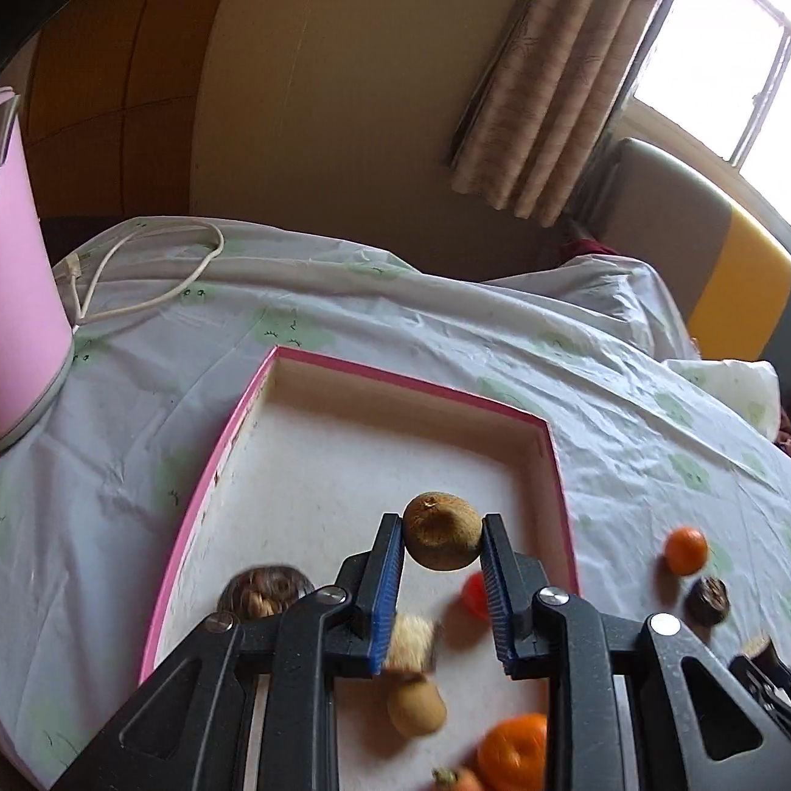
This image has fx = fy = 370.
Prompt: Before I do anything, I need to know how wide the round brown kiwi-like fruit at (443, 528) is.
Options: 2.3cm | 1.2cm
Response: 2.3cm

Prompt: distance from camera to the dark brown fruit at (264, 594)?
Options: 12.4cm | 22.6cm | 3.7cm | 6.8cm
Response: 12.4cm

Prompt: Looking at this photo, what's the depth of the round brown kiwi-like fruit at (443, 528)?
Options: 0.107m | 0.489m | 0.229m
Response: 0.107m

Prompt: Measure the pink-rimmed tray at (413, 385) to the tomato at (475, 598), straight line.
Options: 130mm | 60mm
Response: 130mm

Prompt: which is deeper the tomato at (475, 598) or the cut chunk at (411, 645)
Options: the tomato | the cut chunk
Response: the tomato

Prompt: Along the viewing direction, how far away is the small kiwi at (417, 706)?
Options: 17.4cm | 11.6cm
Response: 11.6cm

